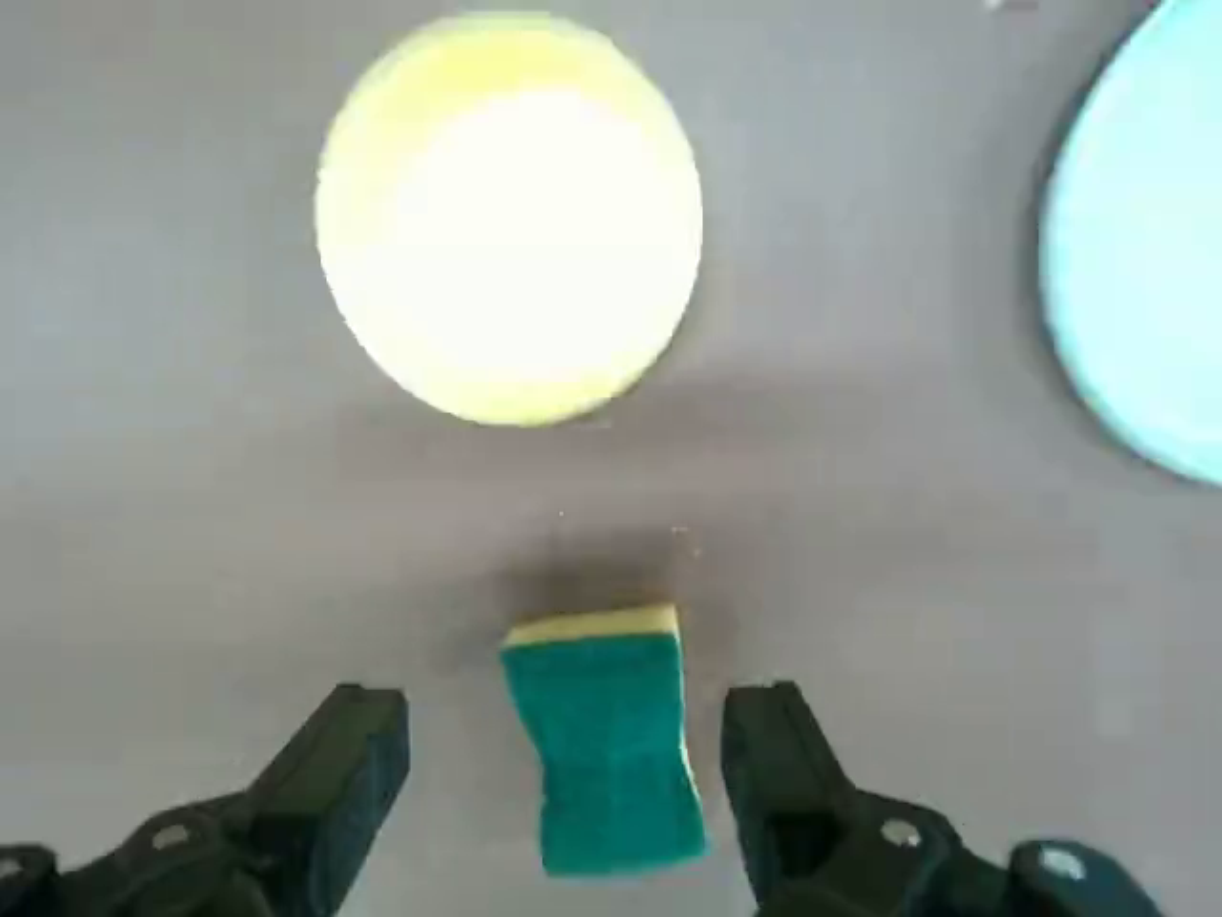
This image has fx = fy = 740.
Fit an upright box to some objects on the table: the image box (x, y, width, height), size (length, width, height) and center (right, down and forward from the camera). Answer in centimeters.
- yellow plate: [315, 13, 388, 413]; [11.9, 11.5, 3.8]; [-3.0, -7.5, 24.2] cm
- green sponge: [502, 606, 204, 269]; [9.4, 6.2, 3.7]; [0.0, 10.4, 28.1] cm

